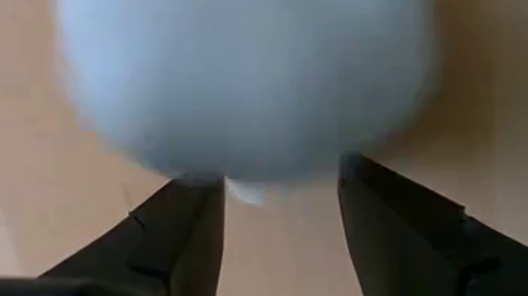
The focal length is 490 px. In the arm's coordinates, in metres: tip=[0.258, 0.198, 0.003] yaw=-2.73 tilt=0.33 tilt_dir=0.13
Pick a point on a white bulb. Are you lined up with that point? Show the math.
White bulb: pixel (245, 23)
Going straight down, the gripper lands at: (299, 161)
Offset right in the picture ≈ -0.001 m
Offset up in the picture ≈ 0.037 m
Picture right, in the arm's axes = (cos(yaw), sin(yaw)) = (cos(-2.73), sin(-2.73)) = (-0.916, -0.400)
Picture up, in the arm's axes = (-sin(yaw), cos(yaw)) = (0.400, -0.916)
Move = offset right * picture right + offset up * picture up = -0.001 * (-0.916, -0.400) + 0.037 * (0.400, -0.916) = (0.016, -0.033) m
Target = tip + move = (0.258, 0.198) + (0.016, -0.033) = (0.274, 0.165) m
Distance to move = sqrt(0.016^2 + (-0.033)^2) = 0.037 m
Lined up (within 0.02 m)? 0.037 >= 0.02, so no
